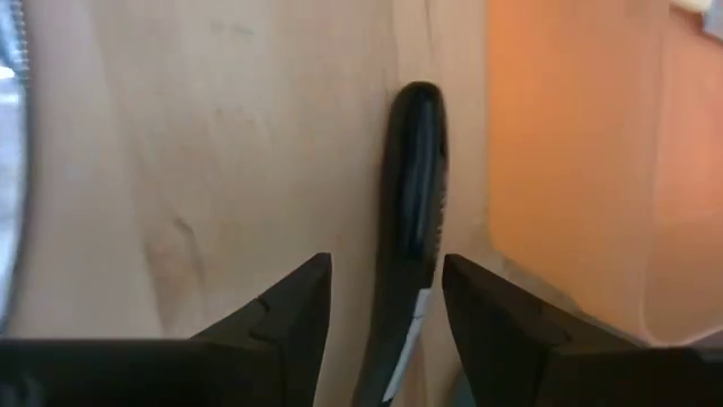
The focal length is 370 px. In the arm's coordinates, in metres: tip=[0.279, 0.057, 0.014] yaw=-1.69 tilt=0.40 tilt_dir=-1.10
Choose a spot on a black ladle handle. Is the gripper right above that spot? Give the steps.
Black ladle handle: pixel (412, 215)
Where the gripper would land: (373, 253)
Offset right in the image: about 0.010 m
Offset up in the image: about 0.013 m
Image right, in the arm's axes = (cos(yaw), sin(yaw)) = (cos(-1.69), sin(-1.69)) = (-0.119, -0.993)
Image up, in the arm's axes = (-sin(yaw), cos(yaw)) = (0.993, -0.119)
Move = offset right * image right + offset up * image up = 0.010 * (-0.119, -0.993) + 0.013 * (0.993, -0.119) = (0.012, -0.011) m
Target = tip + move = (0.279, 0.057) + (0.012, -0.011) = (0.291, 0.046) m
Length of the move = sqrt(0.012^2 + (-0.011)^2) = 0.016 m
Lined up (within 0.02 m)? 0.016 < 0.02, so yes
